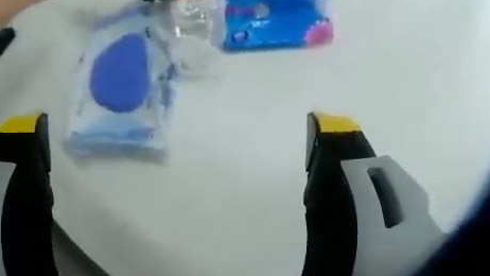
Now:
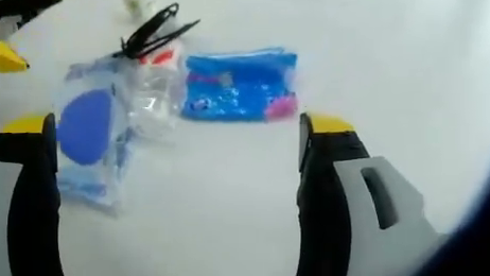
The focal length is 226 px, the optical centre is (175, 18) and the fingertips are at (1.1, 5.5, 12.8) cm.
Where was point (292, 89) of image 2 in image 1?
[326, 15]
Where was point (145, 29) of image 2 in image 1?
out of view
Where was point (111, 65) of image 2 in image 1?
[143, 9]
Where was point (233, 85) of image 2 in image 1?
[270, 15]
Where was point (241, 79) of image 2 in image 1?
[277, 8]
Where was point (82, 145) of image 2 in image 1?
[119, 93]
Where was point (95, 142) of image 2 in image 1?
[134, 87]
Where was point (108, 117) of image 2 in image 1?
[145, 60]
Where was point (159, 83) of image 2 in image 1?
[201, 13]
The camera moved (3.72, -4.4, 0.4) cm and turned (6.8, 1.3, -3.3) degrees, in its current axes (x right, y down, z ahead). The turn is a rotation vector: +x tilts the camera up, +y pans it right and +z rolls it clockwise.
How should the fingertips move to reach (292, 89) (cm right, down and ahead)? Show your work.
In image 1: (326, 15)
Lens distortion: too large to triangulate
Depth ≈ 21.1 cm
Right of the camera ≈ 12.6 cm
Down from the camera ≈ 7.7 cm
From the fingertips = (right, down, depth) - fingertips = (12.6, 7.7, 21.1) - (1.1, 5.5, 12.8) = (11.5, 2.2, 8.3) cm
If I closed now, would that point be between the fingertips? no
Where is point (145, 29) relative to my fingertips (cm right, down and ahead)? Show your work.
In image 1: out of view, so can't triangulate
Depth ≈ 30.0 cm
Right of the camera = (x - centre x) · depth / focal length = (145 - 175) · 30.0 / 226 = -4.0 cm
Down from the camera = (y - centre y) · depth / focal length = (29 - 18) · 30.0 / 226 = 1.5 cm
From the fingertips = (right, down, depth) - fingertips = (-4.0, 1.5, 30.0) - (1.1, 5.5, 12.8) = (-5.1, -4.0, 17.2) cm
If I closed now, would that point be between the fingertips? no
